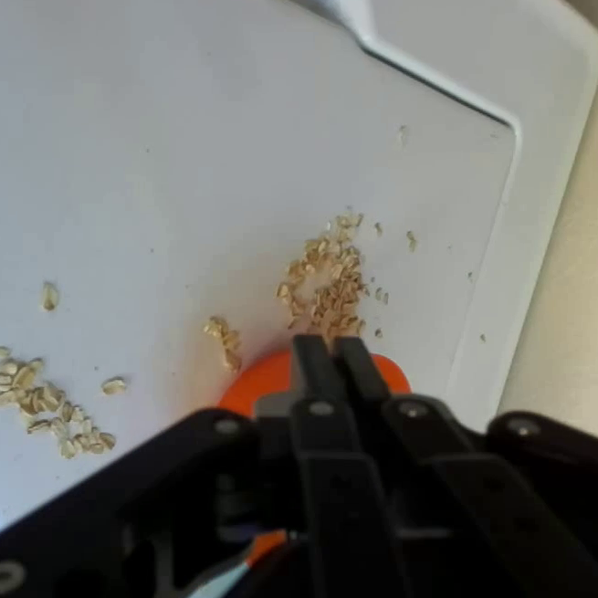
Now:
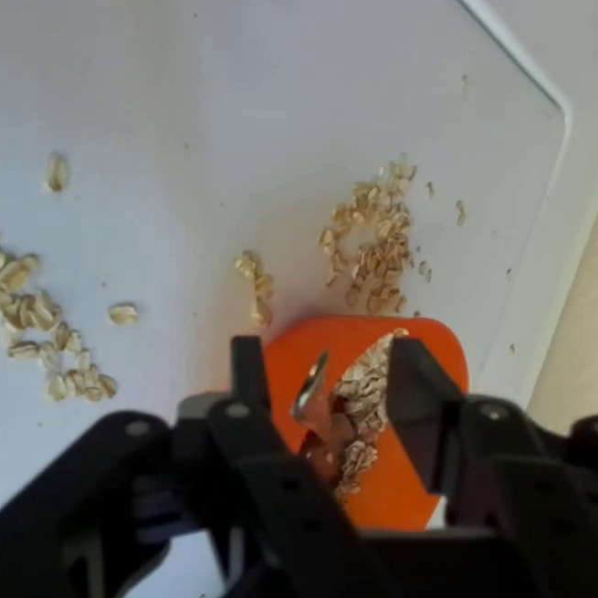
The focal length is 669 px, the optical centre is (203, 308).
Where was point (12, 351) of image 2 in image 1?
[30, 430]
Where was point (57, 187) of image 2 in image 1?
[51, 307]
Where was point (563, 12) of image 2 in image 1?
[499, 45]
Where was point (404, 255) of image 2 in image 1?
[359, 288]
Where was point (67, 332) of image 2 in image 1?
[70, 408]
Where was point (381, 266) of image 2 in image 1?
[337, 302]
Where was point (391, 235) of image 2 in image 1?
[343, 275]
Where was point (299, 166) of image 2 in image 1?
[252, 241]
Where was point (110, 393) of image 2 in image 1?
[110, 446]
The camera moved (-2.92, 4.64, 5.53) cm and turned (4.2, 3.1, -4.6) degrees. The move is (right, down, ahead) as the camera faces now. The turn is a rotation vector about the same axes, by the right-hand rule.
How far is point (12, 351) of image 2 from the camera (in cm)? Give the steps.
Match in image 1: (30, 430)
Lens distortion: small
Corrected for the turn = (30, 430) rotated by (-4.2, -3.1, 4.6) degrees = (-24, 468)
Parallax in y = 468 - 351 = 117 px
Pixels from centre = 468 - 308 = 160 px
Depth = (focal length × move down - pixels from centre × move ahead) / parallax = (669 × 4.64 - 160 × 5.53) / 117 = (3104.16 - 884.8) / 117 = 2219.36 / 117 = 19.0 cm
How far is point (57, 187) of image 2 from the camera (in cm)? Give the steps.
Match in image 1: (51, 307)
Lens distortion: small
Corrected for the turn = (51, 307) rotated by (-4.2, -3.1, 4.6) degrees = (11, 343)
Parallax in y = 343 - 187 = 156 px
Pixels from centre = 343 - 308 = 35 px
Depth = (focal length × move down - pixels from centre × move ahead) / parallax = (669 × 4.64 - 35 × 5.53) / 156 = (3104.16 - 193.55) / 156 = 2910.61 / 156 = 18.7 cm
